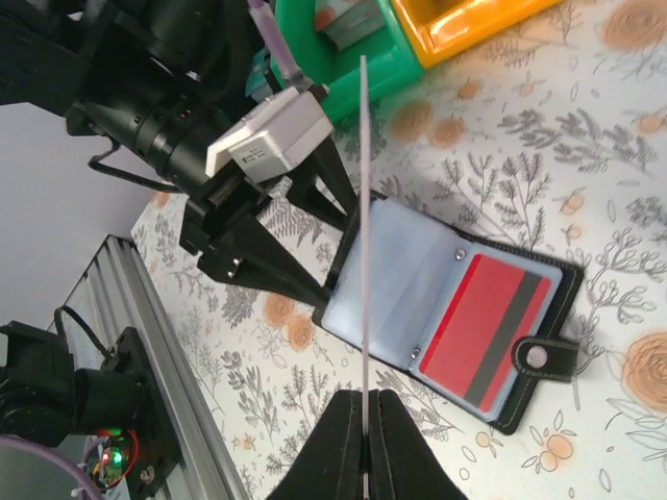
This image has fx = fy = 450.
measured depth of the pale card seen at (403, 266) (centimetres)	29.4
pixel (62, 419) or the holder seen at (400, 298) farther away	pixel (62, 419)
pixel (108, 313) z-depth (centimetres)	61.5
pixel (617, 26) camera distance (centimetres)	28.2
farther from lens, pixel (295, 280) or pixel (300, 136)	pixel (295, 280)
